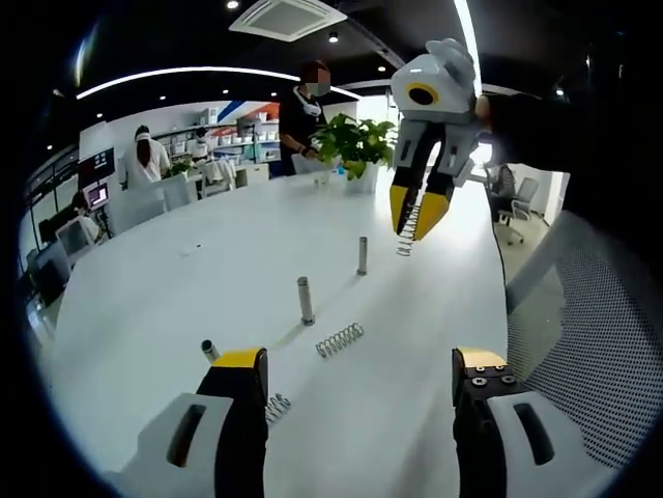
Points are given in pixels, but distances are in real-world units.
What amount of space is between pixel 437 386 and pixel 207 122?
470.9 centimetres

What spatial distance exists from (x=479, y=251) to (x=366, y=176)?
52.8 centimetres

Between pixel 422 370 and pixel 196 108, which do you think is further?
pixel 196 108

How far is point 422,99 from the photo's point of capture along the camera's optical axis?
0.15 meters

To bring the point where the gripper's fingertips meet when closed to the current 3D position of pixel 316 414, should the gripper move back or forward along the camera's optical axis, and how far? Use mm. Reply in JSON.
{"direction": "forward", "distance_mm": 25}

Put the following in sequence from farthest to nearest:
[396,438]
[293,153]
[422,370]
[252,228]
[293,153], [252,228], [422,370], [396,438]

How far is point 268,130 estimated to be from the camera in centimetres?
374.3

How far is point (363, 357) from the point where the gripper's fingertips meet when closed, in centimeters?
9.2

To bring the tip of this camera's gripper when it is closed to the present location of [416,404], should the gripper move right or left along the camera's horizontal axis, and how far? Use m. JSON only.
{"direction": "right", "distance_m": 0.054}

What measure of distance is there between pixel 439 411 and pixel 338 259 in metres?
0.28

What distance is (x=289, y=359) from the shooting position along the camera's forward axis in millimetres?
191

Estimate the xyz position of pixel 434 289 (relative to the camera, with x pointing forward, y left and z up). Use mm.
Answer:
(297, -124, -49)

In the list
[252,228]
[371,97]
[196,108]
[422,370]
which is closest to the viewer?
[422,370]

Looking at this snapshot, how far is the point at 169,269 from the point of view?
12.73 inches

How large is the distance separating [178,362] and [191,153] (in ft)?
12.73

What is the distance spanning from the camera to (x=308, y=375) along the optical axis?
17.6 cm

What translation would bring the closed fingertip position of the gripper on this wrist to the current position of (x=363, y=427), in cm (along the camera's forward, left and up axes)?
(1.5, -0.8, -7.5)

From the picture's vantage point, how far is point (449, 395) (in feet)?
0.50

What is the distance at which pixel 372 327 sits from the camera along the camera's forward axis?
0.23 meters

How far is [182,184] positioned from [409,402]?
48.79 inches

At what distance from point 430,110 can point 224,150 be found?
4.35 meters

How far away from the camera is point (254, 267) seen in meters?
0.34

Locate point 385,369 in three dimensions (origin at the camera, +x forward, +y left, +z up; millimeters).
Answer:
(184, -35, -107)

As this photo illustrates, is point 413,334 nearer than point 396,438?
No

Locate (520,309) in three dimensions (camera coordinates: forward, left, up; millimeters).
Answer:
(238, -249, -78)

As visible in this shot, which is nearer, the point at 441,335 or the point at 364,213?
the point at 441,335

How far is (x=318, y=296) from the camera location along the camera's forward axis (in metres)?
0.28
